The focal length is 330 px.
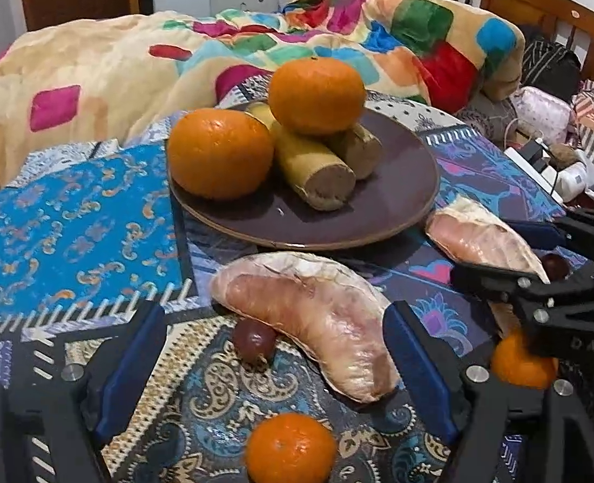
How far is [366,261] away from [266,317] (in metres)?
0.070

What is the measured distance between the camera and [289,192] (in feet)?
0.725

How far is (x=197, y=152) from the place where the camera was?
0.171 m

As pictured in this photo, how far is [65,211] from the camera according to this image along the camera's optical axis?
203mm

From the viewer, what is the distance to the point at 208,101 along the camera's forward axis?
0.406 m

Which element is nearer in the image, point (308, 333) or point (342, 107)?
point (308, 333)

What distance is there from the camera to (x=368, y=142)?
21.1 centimetres

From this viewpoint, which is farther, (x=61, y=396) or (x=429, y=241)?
(x=429, y=241)

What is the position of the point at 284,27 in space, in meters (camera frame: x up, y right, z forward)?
(0.639, -0.029, 0.847)

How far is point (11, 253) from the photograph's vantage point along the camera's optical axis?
0.172 metres

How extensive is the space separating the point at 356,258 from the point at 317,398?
0.086 m

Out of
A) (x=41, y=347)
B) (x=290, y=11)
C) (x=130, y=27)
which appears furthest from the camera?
(x=290, y=11)

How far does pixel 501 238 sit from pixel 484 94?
684 millimetres

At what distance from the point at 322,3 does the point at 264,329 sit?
1.080 meters

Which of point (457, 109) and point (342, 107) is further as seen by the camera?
point (457, 109)

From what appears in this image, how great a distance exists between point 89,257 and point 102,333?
5.8cm

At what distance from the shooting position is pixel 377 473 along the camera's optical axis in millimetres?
110

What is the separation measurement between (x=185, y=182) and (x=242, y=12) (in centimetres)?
98.7

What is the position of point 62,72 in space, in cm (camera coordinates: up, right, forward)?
(29.2, -40.8, 41.8)

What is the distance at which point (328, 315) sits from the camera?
0.481 feet

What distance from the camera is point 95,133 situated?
0.379 m

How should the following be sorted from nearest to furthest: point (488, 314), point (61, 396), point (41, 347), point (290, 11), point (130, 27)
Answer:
1. point (61, 396)
2. point (41, 347)
3. point (488, 314)
4. point (130, 27)
5. point (290, 11)

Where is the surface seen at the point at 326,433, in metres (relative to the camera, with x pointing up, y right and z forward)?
(-0.070, 0.012, 0.106)
